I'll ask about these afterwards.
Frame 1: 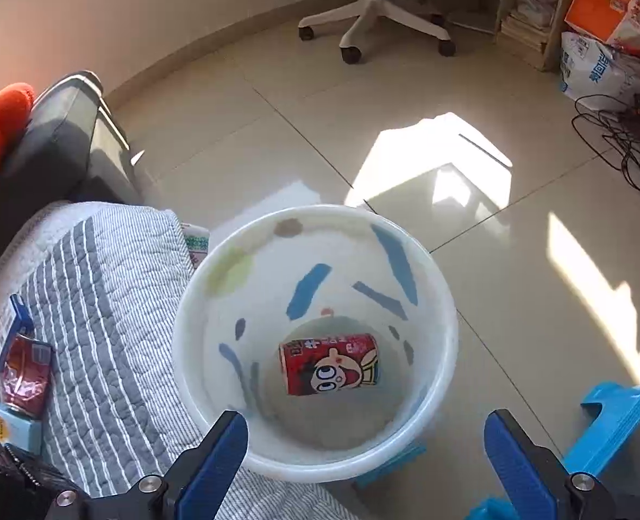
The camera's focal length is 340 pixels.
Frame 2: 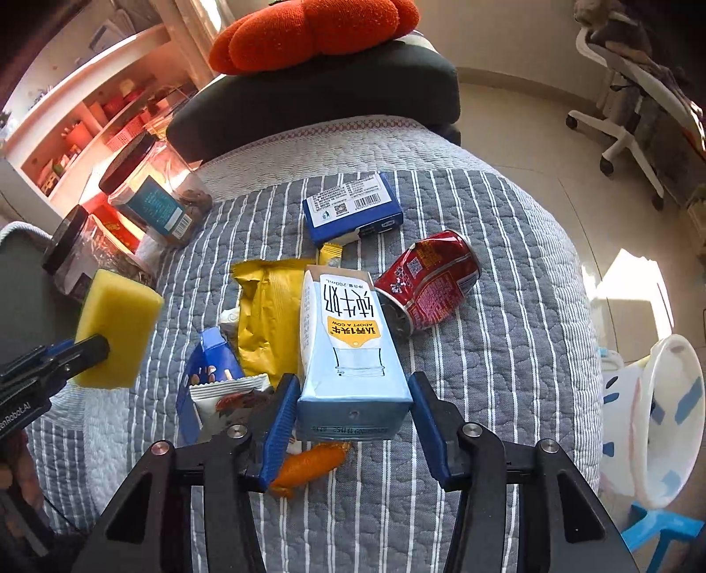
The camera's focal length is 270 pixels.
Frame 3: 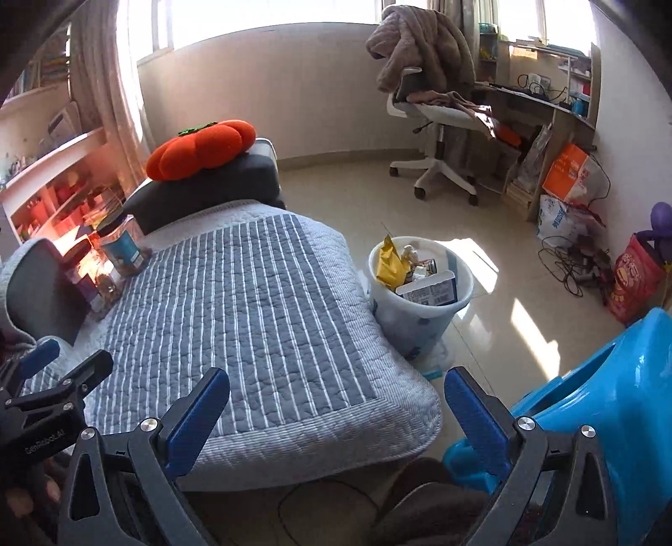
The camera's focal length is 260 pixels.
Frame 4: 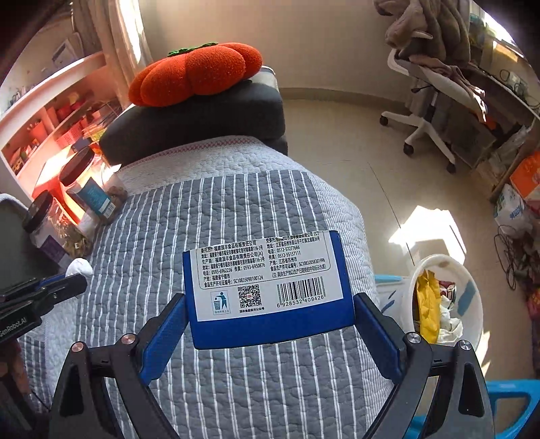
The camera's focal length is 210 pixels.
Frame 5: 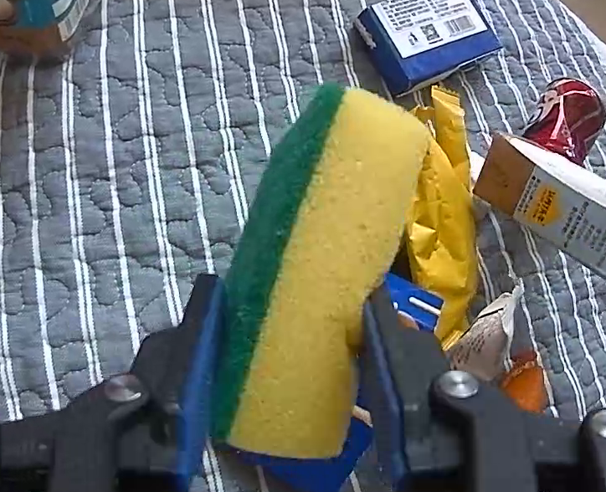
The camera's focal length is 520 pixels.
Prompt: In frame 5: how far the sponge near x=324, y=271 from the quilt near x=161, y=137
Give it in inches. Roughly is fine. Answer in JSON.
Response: {"value_in": 7}

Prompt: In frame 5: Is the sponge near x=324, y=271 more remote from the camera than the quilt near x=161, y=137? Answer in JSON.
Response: {"value": false}

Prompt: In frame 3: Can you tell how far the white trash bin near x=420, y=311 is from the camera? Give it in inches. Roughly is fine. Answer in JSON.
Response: {"value_in": 14}

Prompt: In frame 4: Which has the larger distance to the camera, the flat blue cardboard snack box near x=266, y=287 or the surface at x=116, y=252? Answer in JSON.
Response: {"value": "surface at x=116, y=252"}

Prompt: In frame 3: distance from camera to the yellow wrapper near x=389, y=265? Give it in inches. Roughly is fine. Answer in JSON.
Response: {"value_in": 16}

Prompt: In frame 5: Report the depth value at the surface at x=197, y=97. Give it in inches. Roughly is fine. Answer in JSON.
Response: {"value_in": 11}

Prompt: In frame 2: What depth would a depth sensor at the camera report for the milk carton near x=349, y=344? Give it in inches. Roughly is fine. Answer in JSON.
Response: {"value_in": 5}

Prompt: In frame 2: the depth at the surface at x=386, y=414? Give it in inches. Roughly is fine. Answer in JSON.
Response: {"value_in": 4}

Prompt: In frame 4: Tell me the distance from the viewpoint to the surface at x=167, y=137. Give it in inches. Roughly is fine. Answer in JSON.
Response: {"value_in": 18}

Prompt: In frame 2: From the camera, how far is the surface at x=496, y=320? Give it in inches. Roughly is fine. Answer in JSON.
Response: {"value_in": 8}

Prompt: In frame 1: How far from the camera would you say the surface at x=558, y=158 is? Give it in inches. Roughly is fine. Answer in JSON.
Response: {"value_in": 25}

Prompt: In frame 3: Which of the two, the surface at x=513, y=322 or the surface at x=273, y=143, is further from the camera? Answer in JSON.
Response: {"value": "surface at x=273, y=143"}

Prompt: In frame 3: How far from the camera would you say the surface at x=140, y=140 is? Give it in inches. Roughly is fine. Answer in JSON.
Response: {"value_in": 36}

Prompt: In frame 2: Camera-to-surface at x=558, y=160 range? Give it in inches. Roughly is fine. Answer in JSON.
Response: {"value_in": 25}

